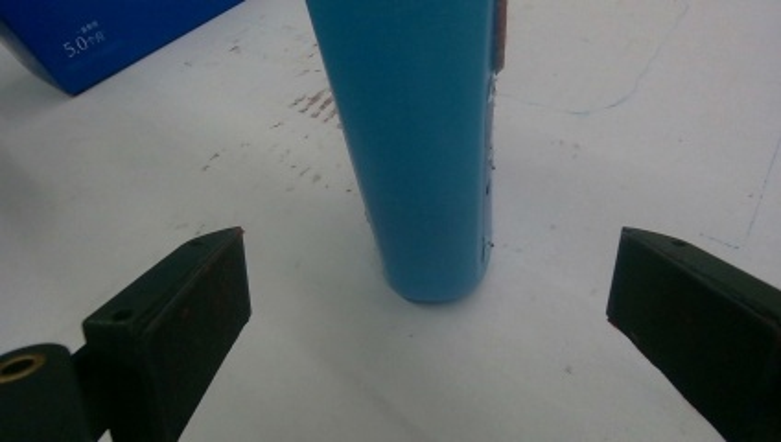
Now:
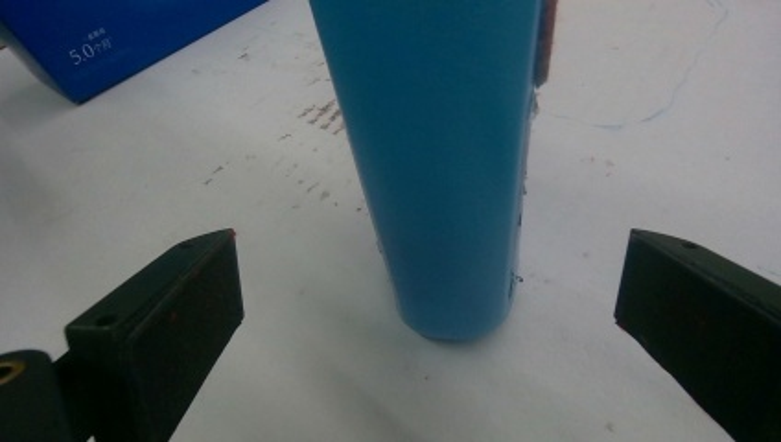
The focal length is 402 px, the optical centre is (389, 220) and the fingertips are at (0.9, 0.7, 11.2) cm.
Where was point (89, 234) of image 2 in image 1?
[90, 220]
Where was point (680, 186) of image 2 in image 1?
[638, 166]
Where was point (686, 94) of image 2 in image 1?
[647, 83]
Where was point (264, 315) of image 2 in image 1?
[263, 287]
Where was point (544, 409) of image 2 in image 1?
[514, 358]
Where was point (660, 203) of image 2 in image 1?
[620, 180]
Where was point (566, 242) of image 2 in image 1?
[536, 215]
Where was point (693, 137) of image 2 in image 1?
[652, 121]
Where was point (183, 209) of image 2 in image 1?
[182, 193]
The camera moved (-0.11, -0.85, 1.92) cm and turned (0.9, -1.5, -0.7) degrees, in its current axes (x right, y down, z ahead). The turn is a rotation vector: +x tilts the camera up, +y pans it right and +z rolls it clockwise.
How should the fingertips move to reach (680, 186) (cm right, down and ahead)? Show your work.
Same point in image 1: (638, 166)
Lens distortion: small
Without the rotation = (638, 166) rotated by (-0.9, 1.5, 0.7) degrees = (653, 175)
Parallax in x = 653 - 680 = -27 px
Pixels from centre = 653 - 389 = 264 px
Depth = (focal length * move right - pixels from centre * move ahead) / parallax = (402 * (-0.11) - 264 * 1.92) / (-27) = (-44.22 - 506.88) / (-27) = -551.1 / (-27) = 20.4 cm
Right of the camera = (x - centre x) * depth / focal length = (680 - 389) * 20.4 / 402 = 14.8 cm
Down from the camera = (y - centre y) * depth / focal length = (186 - 220) * 20.4 / 402 = -1.7 cm
From the fingertips = (right, down, depth) - fingertips = (14.8, -1.7, 20.4) - (0.9, 0.7, 11.2) = (13.9, -2.4, 9.2) cm
Would closing now pinch that exact spot? no
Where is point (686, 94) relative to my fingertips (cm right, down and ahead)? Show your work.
Same point in image 1: (647, 83)
Lens distortion: small
Without the rotation = (647, 83) rotated by (-0.9, 1.5, 0.7) degrees = (662, 91)
Parallax in x = 662 - 686 = -24 px
Pixels from centre = 662 - 389 = 273 px
Depth = (focal length * move right - pixels from centre * move ahead) / parallax = (402 * (-0.11) - 273 * 1.92) / (-24) = (-44.22 - 524.16) / (-24) = -568.38 / (-24) = 23.7 cm
Right of the camera ~ 17.7 cm
Down from the camera ~ -7.5 cm
From the fingertips = (right, down, depth) - fingertips = (17.7, -7.5, 23.7) - (0.9, 0.7, 11.2) = (16.8, -8.2, 12.5) cm
Would closing now pinch that exact spot? no
